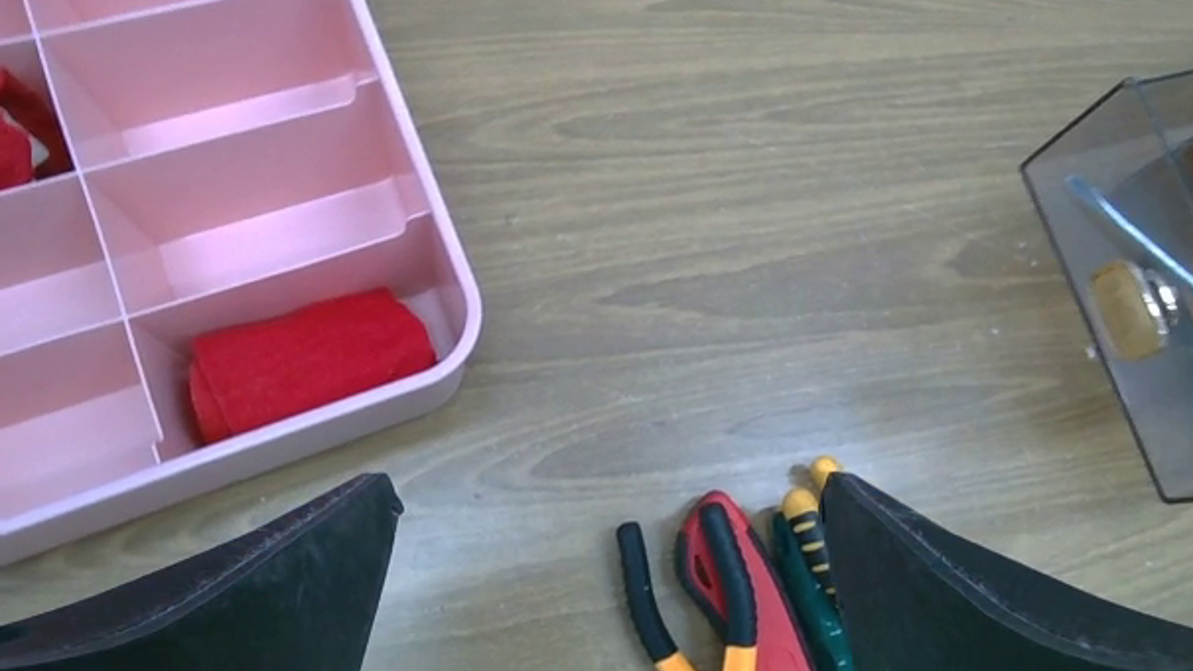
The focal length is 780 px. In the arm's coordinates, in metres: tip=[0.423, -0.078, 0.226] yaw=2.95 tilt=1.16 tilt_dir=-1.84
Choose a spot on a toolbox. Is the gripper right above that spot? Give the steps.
Toolbox: pixel (1146, 192)
Spot straight below the gripper: (539, 561)
Offset right in the image ≈ 0.214 m
Offset up in the image ≈ 0.128 m
Image right, in the arm's axes = (cos(yaw), sin(yaw)) = (cos(2.95), sin(2.95)) = (-0.982, 0.190)
Image up, in the arm's axes = (-sin(yaw), cos(yaw)) = (-0.190, -0.982)
Move = offset right × image right + offset up × image up = 0.214 × (-0.982, 0.190) + 0.128 × (-0.190, -0.982) = (-0.234, -0.085) m
Target = tip + move = (0.423, -0.078) + (-0.234, -0.085) = (0.189, -0.163) m
Length of the move = √((-0.234)² + (-0.085)²) = 0.249 m
Lined up (within 0.02 m)? 0.249 ≥ 0.02, so no
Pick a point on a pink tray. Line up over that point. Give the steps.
Pink tray: pixel (251, 182)
Spot straight below the gripper: (539, 561)
Offset right in the image ≈ -0.131 m
Offset up in the image ≈ 0.154 m
Image right, in the arm's axes = (cos(yaw), sin(yaw)) = (cos(2.95), sin(2.95)) = (-0.982, 0.190)
Image up, in the arm's axes = (-sin(yaw), cos(yaw)) = (-0.190, -0.982)
Move = offset right × image right + offset up × image up = -0.131 × (-0.982, 0.190) + 0.154 × (-0.190, -0.982) = (0.099, -0.176) m
Target = tip + move = (0.423, -0.078) + (0.099, -0.176) = (0.522, -0.254) m
Length of the move = √(0.099² + (-0.176)²) = 0.202 m
Already lined up (within 0.02 m)? 0.202 ≥ 0.02, so no
